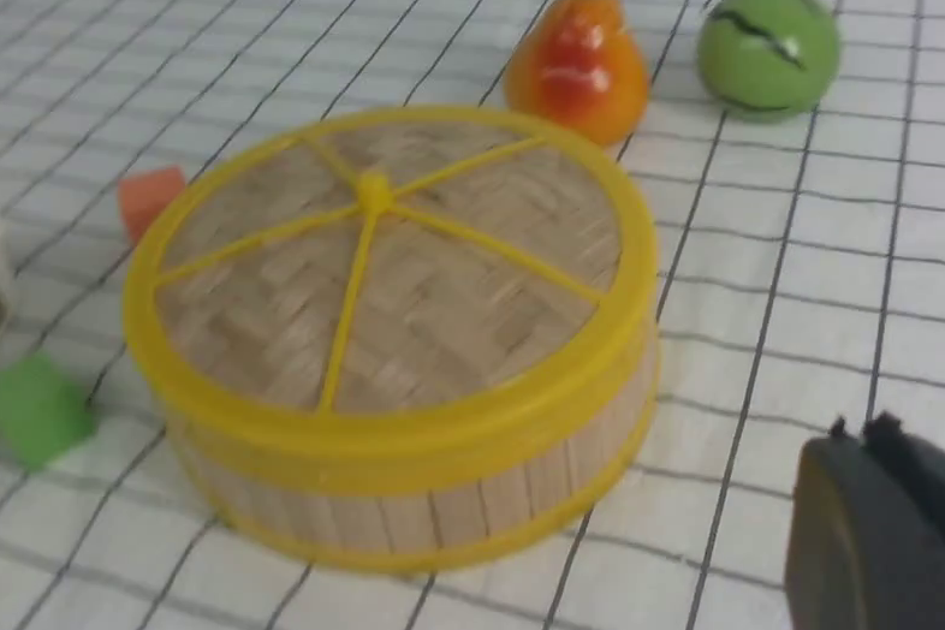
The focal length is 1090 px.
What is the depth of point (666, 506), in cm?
43.4
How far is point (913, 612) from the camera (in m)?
0.083
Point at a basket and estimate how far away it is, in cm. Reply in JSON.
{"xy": [386, 298], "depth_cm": 42.8}
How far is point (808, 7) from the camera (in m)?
0.602
